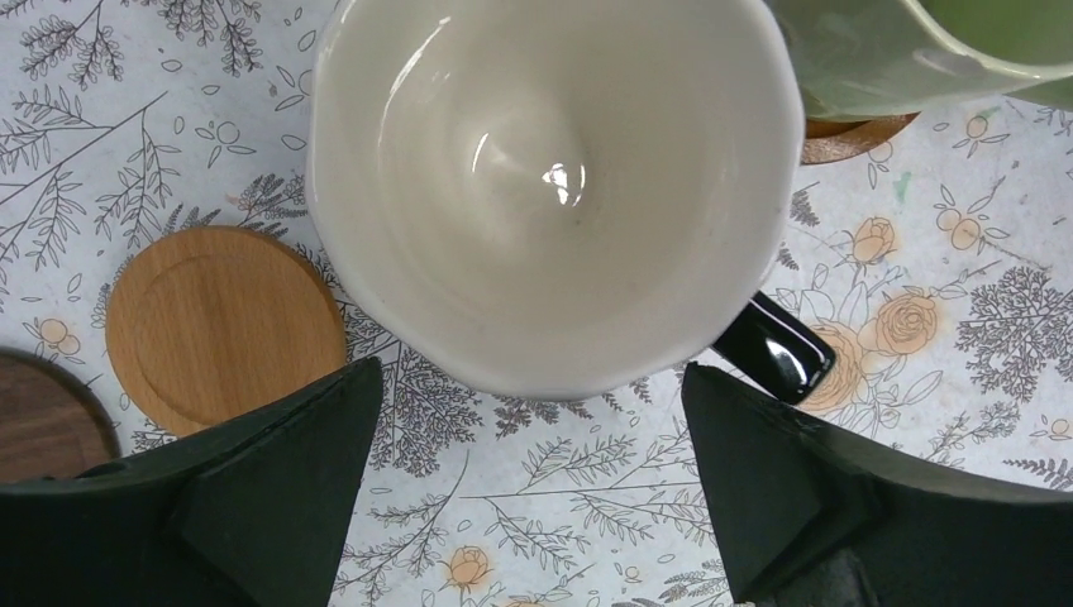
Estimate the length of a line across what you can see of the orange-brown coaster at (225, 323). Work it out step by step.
Actual size ≈ 8.8 cm
Opposite edges: (112, 362), (320, 279)
Size in pixels = √((320 - 112)² + (362 - 279)²) = 224 px
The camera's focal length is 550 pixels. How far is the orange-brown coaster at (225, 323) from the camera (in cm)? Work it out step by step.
Distance = focal length × actual size / size in pixels = 550 × 8.8 / 224 = 21.6 cm
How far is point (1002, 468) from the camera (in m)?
0.243
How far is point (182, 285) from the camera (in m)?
0.206
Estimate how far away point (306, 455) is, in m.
0.103
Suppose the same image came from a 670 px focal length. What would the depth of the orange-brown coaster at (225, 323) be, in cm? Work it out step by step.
Distance = focal length × actual size / size in pixels = 670 × 8.8 / 224 = 26.3 cm
